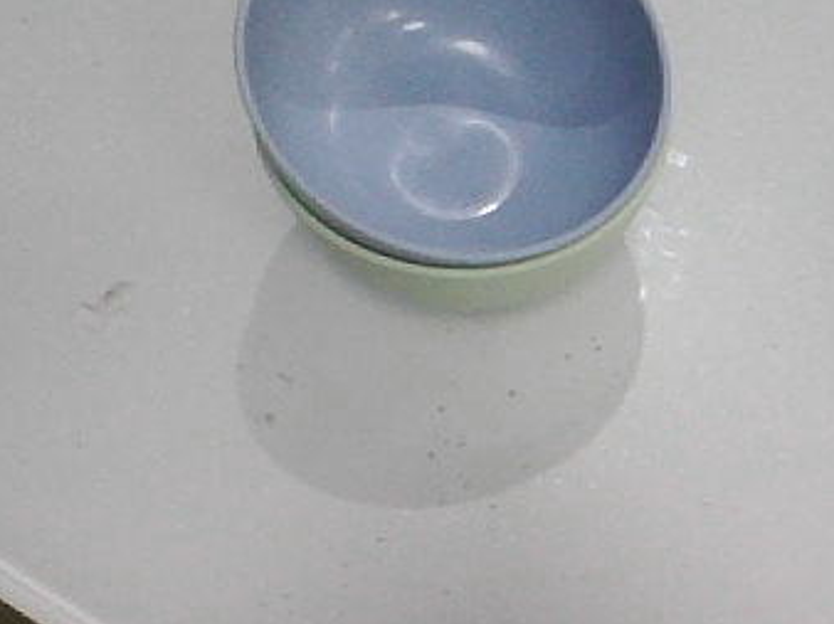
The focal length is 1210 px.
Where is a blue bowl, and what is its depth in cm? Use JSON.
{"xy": [455, 75], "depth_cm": 43.3}
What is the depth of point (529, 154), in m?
0.43
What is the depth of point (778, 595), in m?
0.39
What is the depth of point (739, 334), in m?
0.43
